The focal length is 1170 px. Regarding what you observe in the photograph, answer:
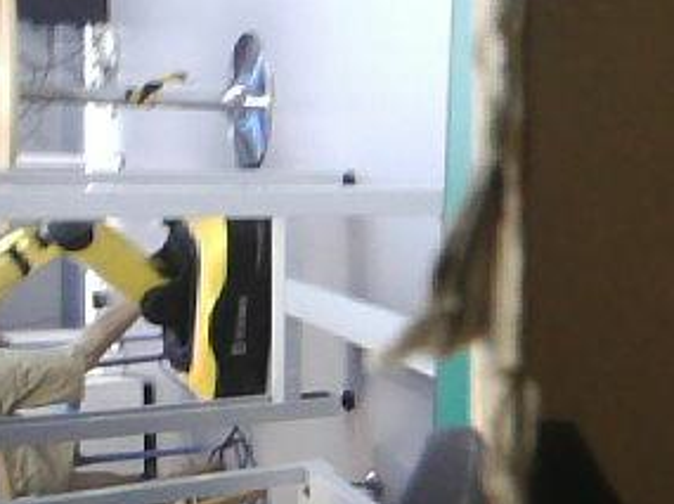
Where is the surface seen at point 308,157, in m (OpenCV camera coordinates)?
(-0.071, -0.243, 3.015)

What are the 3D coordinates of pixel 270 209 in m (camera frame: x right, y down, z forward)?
(-0.103, -0.068, 1.880)

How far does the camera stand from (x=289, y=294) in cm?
301.7

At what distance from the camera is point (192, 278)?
3.286m

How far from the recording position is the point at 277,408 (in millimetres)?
2992

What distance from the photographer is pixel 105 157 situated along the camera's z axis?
461.3 cm

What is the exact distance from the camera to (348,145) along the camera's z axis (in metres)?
2.778

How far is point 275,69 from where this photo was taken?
3218 mm

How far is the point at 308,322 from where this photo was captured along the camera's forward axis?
9.980ft

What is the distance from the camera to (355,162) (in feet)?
8.978

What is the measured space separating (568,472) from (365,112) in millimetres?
2607

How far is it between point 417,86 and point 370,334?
22.07 inches

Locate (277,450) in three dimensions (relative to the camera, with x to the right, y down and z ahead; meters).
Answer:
(-0.155, 0.540, 3.263)

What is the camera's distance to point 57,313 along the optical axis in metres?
4.603
